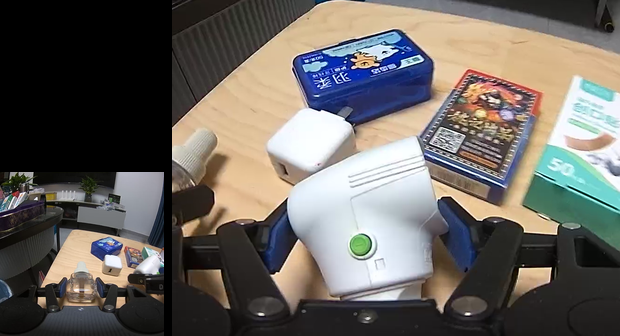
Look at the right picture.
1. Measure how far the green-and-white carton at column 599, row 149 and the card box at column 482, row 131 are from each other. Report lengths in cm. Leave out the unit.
7.0
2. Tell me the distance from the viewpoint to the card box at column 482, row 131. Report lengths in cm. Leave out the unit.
19.7
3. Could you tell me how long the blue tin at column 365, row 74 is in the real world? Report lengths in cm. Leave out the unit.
9.0
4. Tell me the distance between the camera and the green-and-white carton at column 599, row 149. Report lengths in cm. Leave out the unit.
16.0
